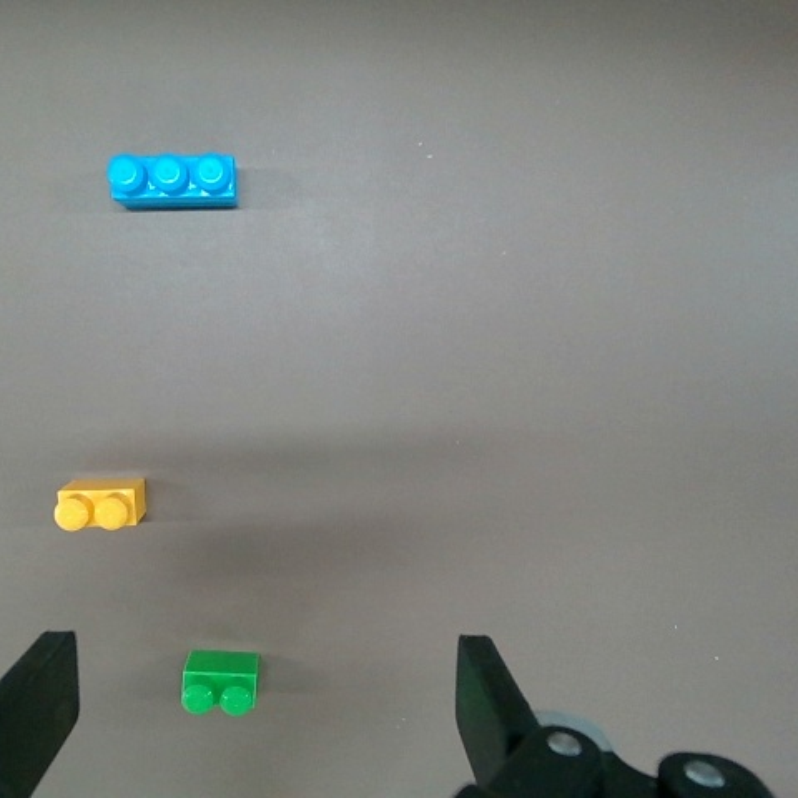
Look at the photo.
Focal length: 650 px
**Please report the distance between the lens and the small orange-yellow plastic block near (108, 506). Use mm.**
approximately 509 mm

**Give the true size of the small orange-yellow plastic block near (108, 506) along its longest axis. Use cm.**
approximately 6.8 cm

